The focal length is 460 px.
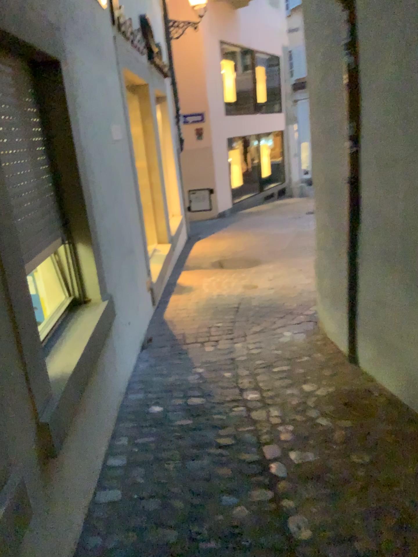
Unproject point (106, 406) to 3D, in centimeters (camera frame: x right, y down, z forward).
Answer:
(-50, 66, 229)

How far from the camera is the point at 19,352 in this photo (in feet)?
4.36

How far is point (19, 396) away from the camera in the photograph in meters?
1.29

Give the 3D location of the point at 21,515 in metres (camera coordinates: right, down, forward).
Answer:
(-0.48, 0.63, 1.20)

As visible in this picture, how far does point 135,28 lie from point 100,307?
11.7ft

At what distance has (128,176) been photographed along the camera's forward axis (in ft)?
12.2

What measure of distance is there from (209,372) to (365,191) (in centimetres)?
148

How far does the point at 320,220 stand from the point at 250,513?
6.41ft

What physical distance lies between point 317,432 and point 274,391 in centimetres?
48

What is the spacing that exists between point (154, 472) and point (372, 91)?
202 centimetres

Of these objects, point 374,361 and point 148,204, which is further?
point 148,204

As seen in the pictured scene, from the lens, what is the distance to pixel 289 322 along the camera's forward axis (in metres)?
3.75

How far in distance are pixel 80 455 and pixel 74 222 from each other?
1.08 meters

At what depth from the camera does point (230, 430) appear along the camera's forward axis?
2.34m

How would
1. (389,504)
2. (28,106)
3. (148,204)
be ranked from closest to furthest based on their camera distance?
(389,504) < (28,106) < (148,204)

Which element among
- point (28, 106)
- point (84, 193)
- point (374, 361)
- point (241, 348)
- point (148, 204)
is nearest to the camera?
point (28, 106)

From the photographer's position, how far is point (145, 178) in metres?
4.84

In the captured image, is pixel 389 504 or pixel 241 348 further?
pixel 241 348

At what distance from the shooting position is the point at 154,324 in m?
4.04

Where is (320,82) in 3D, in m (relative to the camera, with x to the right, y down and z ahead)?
(0.67, -1.13, 2.76)

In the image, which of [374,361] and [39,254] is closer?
[39,254]

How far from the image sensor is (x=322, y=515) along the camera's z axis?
172 cm

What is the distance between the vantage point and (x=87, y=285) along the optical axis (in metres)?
2.36
